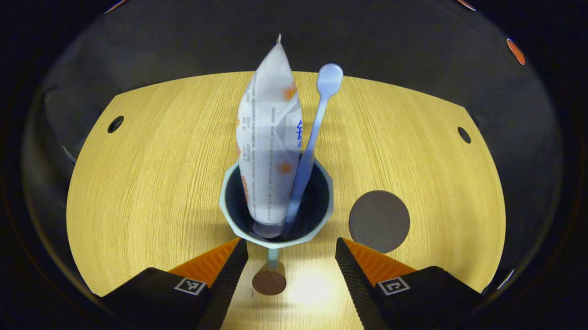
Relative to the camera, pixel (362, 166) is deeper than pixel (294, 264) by 66 millimetres.
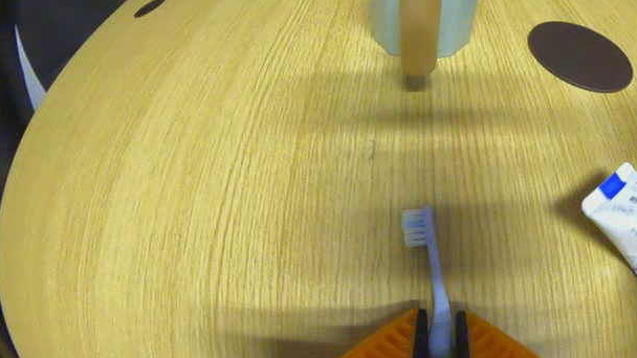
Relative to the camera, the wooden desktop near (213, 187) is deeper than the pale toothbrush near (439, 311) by 67 millimetres.
